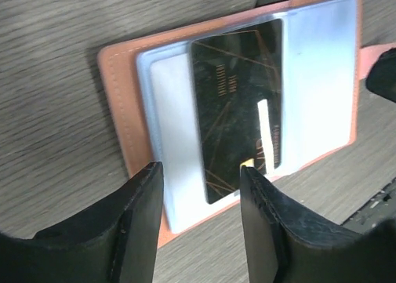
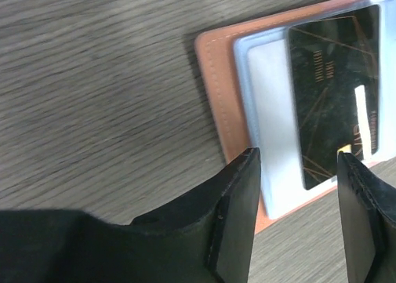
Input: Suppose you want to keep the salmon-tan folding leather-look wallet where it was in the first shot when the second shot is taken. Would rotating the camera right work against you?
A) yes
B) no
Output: B)
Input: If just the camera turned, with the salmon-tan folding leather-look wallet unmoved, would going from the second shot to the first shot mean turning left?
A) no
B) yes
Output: A)
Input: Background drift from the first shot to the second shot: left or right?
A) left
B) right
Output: B)
